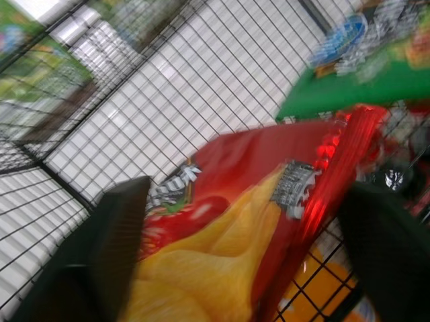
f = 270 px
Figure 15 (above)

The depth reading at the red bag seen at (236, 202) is 10.4 cm.
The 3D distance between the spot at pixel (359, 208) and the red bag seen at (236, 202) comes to 4.4 cm.
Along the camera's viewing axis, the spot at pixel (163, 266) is 8.8 cm out.
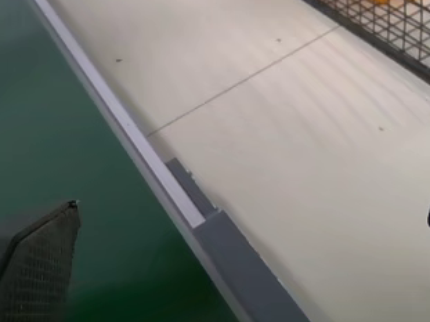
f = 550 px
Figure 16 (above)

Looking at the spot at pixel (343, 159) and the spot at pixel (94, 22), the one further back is the spot at pixel (94, 22).
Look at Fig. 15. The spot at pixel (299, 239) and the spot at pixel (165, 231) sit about 7.0 cm from each other.
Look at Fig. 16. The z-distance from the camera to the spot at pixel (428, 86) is 29.7 cm.
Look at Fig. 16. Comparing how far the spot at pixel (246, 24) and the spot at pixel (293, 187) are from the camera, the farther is the spot at pixel (246, 24).
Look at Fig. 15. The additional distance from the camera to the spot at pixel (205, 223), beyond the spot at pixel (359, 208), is 3.3 cm.
